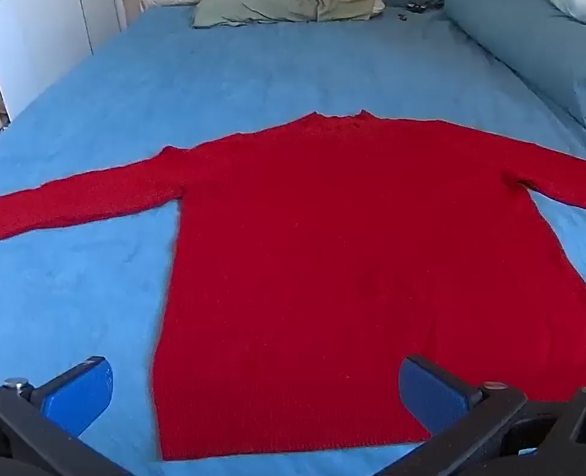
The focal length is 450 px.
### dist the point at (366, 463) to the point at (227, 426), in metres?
~0.107 m

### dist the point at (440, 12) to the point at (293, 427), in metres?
~1.534 m

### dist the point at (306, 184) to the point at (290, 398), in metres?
~0.302 m

